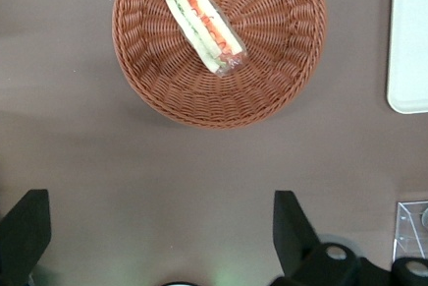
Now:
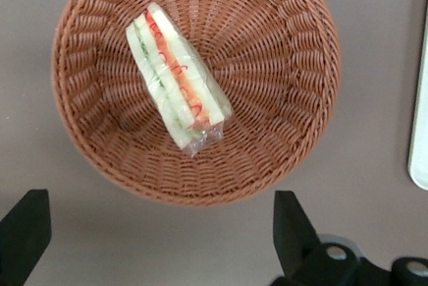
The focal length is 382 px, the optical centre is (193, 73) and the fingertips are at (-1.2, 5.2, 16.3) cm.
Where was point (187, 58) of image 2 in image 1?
[213, 11]
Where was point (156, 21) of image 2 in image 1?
out of view
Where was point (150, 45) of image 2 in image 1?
[184, 5]
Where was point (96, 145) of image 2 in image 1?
[146, 85]
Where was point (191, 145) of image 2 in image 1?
[220, 71]
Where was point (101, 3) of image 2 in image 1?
out of view
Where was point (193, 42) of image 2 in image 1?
[216, 2]
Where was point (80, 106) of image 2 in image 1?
[132, 55]
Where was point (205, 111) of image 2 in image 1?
[228, 45]
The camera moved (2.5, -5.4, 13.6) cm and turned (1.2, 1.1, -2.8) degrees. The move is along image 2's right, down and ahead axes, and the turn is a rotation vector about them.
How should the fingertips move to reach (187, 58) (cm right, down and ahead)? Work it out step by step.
Match in image 1: (213, 11)
Lens distortion: small
Without the rotation = (213, 11) rotated by (-1.2, -1.1, 2.8) degrees = (208, 20)
Disparity in y = 20 − 58 = -38 px
Pixels from centre = 20 − 73 = -53 px
Depth = (focal length × move down − pixels from centre × move ahead) ÷ disparity = (382 × (-5.4) − (-53) × 13.6) ÷ (-38) = (-2062.8 − (-720.8)) ÷ (-38) = -1342 ÷ (-38) = 35.3 cm
Right of the camera = (x − centre x) × depth ÷ focal length = (187 − 193) × 35.3 ÷ 382 = -0.6 cm
Down from the camera = (y − centre y) × depth ÷ focal length = (58 − 73) × 35.3 ÷ 382 = -1.4 cm
From the fingertips = (right, down, depth) − fingertips = (-0.6, -1.4, 35.3) − (-1.2, 5.2, 16.3) = (0.6, -6.6, 19.0) cm
Between the fingers? no
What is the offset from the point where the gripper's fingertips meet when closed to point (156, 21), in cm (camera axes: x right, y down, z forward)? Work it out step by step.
Match in image 1: out of view, so can't triangulate
Estimated depth ≈ 37.4 cm
Right of the camera = (x − centre x) × depth ÷ focal length = (156 − 193) × 37.4 ÷ 382 = -3.6 cm
Down from the camera = (y − centre y) × depth ÷ focal length = (21 − 73) × 37.4 ÷ 382 = -5.1 cm
From the fingertips = (right, down, depth) − fingertips = (-3.6, -5.1, 37.4) − (-1.2, 5.2, 16.3) = (-2.4, -10.3, 21.1) cm
Between the fingers? no
